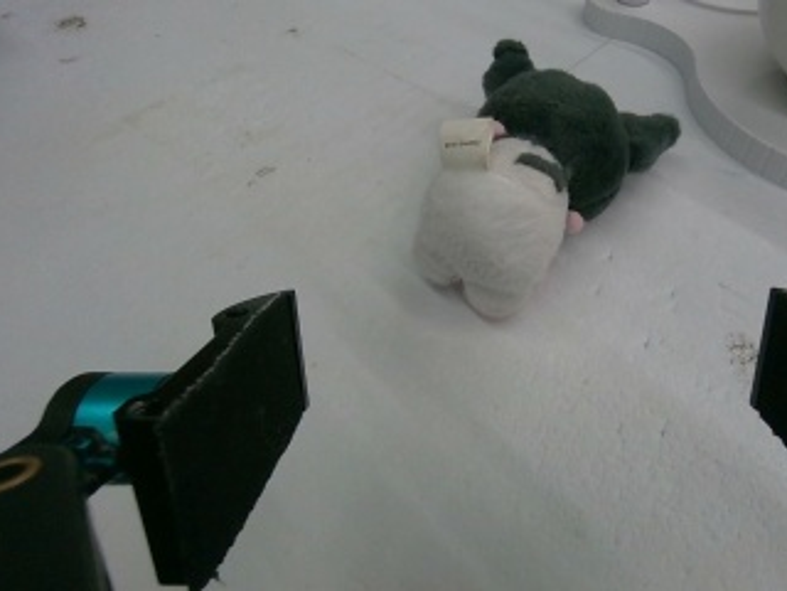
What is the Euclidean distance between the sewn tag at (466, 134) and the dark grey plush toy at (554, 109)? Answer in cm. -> 4.1 centimetres.
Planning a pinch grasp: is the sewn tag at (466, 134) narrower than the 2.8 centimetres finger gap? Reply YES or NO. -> YES.
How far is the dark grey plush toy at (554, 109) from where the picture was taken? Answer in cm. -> 18.8 centimetres.
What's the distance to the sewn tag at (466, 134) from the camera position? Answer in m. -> 0.166 metres.
